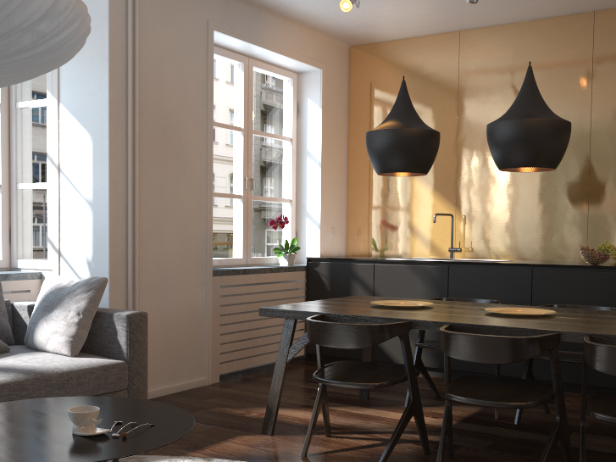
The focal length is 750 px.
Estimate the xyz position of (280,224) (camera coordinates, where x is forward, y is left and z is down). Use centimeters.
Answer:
(608, 22, -5)

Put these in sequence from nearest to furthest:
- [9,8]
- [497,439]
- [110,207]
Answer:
[9,8] < [497,439] < [110,207]

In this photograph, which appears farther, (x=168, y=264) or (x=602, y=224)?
(x=602, y=224)

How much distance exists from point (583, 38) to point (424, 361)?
274cm

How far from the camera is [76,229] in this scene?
4681 mm

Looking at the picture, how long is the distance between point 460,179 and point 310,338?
3207 millimetres

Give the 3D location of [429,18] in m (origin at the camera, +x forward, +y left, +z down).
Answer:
(6.00, -0.95, -1.67)

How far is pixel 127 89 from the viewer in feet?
15.3

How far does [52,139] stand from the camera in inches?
189

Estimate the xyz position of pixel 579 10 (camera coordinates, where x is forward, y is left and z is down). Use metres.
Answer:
(5.75, -2.05, -1.66)

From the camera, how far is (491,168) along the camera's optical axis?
617cm

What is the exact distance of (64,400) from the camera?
262cm

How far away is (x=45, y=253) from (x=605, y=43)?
155ft

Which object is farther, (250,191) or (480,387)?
(250,191)

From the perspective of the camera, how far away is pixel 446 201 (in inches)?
251

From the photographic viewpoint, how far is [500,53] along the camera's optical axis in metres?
6.15

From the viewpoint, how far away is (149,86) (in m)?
4.81

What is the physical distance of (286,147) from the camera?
2865 cm

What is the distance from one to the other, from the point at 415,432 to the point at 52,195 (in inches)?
106

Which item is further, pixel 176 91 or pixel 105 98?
pixel 176 91

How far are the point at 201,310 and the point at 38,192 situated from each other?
1849 inches

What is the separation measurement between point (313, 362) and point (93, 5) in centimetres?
326

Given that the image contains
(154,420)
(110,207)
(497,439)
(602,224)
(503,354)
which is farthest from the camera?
(602,224)
